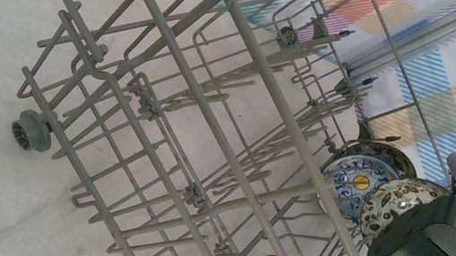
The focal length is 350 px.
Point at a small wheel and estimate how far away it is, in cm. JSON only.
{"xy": [31, 132], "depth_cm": 27.5}
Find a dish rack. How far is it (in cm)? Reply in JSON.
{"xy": [224, 254], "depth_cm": 37.6}
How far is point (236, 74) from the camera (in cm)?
47.7
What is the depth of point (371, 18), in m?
0.661
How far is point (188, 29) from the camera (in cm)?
46.8
